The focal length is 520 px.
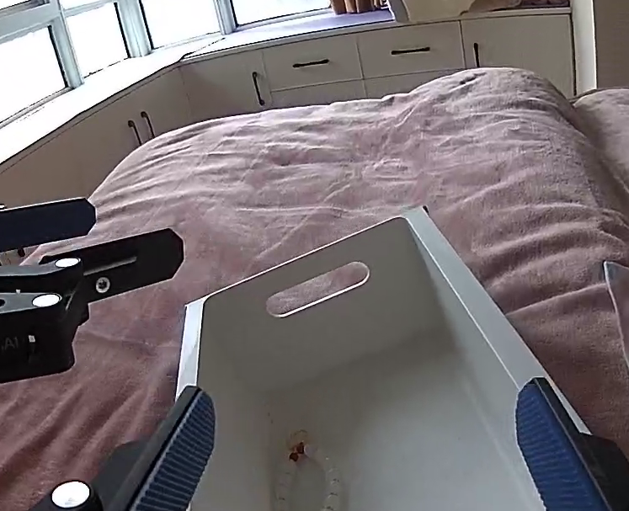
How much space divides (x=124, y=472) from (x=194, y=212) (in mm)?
615

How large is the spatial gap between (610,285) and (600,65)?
116.7cm

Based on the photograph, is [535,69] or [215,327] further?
[535,69]

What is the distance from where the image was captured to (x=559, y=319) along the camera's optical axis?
326 mm

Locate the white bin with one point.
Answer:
(477, 341)

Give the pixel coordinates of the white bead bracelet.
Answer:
(308, 492)

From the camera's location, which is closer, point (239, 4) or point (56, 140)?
point (56, 140)

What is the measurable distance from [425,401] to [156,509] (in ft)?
0.928

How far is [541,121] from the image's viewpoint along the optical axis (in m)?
0.581

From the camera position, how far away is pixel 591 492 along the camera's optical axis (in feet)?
0.239

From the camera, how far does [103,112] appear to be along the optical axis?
4.955 feet

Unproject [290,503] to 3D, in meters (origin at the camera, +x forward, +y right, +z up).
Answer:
(0.308, -0.018, -0.160)

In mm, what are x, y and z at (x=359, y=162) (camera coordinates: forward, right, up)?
(696, 61, 126)

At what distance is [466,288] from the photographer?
10.52 inches

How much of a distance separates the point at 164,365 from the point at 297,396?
13.6 cm

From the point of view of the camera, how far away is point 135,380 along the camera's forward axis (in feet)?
1.469

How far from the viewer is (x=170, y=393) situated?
16.58 inches

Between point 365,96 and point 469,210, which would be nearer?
point 469,210

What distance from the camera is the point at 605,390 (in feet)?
0.878
